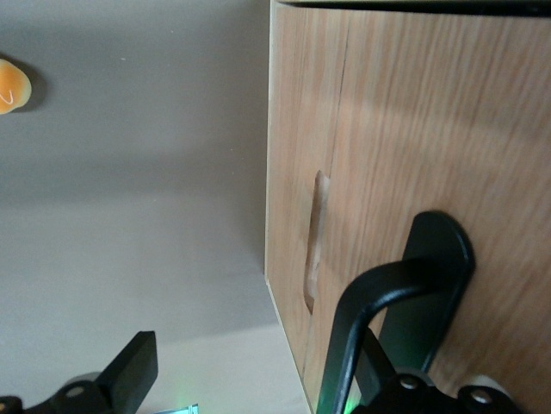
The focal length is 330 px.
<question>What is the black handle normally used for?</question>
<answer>Pulling something open</answer>
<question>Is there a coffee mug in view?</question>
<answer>No, there is no coffee mug in view.</answer>
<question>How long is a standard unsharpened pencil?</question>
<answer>A standard unsharpened pencil is about 19 cm long.</answer>
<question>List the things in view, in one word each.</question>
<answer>Cabinet, handle, gripper, toy</answer>
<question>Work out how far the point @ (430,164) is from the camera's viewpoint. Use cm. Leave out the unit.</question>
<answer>11.8</answer>
